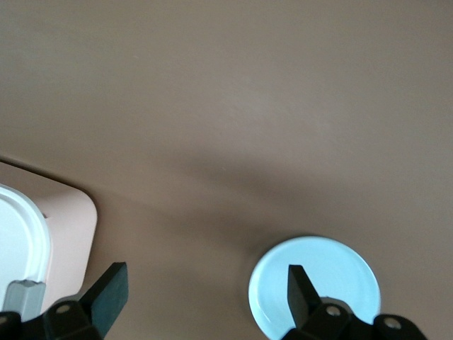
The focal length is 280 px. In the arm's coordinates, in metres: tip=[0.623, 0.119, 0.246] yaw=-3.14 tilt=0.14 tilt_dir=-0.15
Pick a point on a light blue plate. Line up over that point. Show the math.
Light blue plate: pixel (340, 275)
Where the gripper would land: (242, 195)
Gap right in the image ≈ 0.147 m
Gap up in the image ≈ -0.119 m
Image right, in the arm's axes = (cos(yaw), sin(yaw)) = (cos(-3.14), sin(-3.14)) = (-1.000, -0.002)
Image up, in the arm's axes = (-sin(yaw), cos(yaw)) = (0.002, -1.000)
Move = gap right × image right + gap up × image up = 0.147 × (-1.000, -0.002) + (-0.119) × (0.002, -1.000) = (-0.147, 0.119) m
Goal = tip + move = (0.623, 0.119) + (-0.147, 0.119) = (0.476, 0.238) m
Distance to move = √((-0.147)² + 0.119²) = 0.189 m
Lined up already (within 0.02 m)? 0.189 ≥ 0.02, so no
